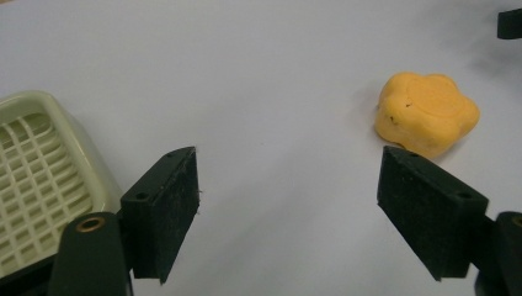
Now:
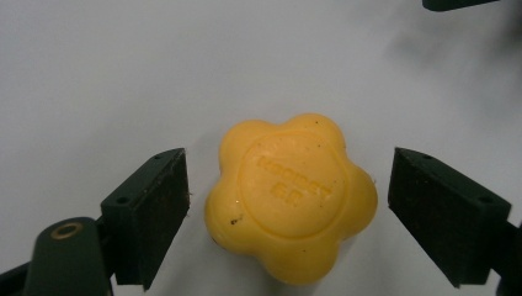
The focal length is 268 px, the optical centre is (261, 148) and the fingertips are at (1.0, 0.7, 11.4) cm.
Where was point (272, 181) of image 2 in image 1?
[425, 94]
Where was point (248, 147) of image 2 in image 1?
[410, 80]
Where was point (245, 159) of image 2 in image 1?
[409, 84]
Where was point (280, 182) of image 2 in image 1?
[430, 95]
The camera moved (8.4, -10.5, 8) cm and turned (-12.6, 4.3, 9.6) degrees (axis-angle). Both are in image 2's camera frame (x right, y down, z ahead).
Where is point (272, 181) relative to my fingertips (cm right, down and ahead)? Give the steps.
Match in image 1: (425, 94)
Lens distortion: small
With the camera's turn undone = (425, 94) rotated by (12.6, -4.3, -9.6) degrees = (394, 6)
Shift in y = 6 − 181 = -175 px
Pixels from centre = 6 − 148 = -142 px
Depth = (focal length × move down − pixels from centre × move ahead) / shift = (268 × (-10.5) − (-142) × 8) / (-175) = (-2814 − (-1136)) / (-175) = -1678 / (-175) = 9.6 cm
Right of the camera = (x − centre x) × depth / focal length = (272 − 261) × 9.6 / 268 = 0.4 cm
Down from the camera = (y − centre y) × depth / focal length = (181 − 148) × 9.6 / 268 = 1.2 cm
From the fingertips = (right, down, depth) − fingertips = (0.4, 1.2, 9.6) − (1.0, 0.7, 11.4) = (-0.6, 0.5, -1.8) cm
Between the fingers? yes
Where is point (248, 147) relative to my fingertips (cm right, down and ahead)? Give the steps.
Match in image 1: (410, 80)
Lens distortion: small
With the camera's turn undone = (410, 80) rotated by (12.6, -4.3, -9.6) degrees = (378, -8)
Shift in y = -8 − 147 = -155 px
Pixels from centre = -8 − 148 = -156 px
Depth = (focal length × move down − pixels from centre × move ahead) / shift = (268 × (-10.5) − (-156) × 8) / (-155) = (-2814 − (-1248)) / (-155) = -1566 / (-155) = 10.1 cm
Right of the camera = (x − centre x) × depth / focal length = (248 − 261) × 10.1 / 268 = -0.5 cm
Down from the camera = (y − centre y) × depth / focal length = (147 − 148) × 10.1 / 268 = 0.0 cm
From the fingertips = (right, down, depth) − fingertips = (-0.5, 0.0, 10.1) − (1.0, 0.7, 11.4) = (-1.5, -0.7, -1.3) cm
Between the fingers? maybe
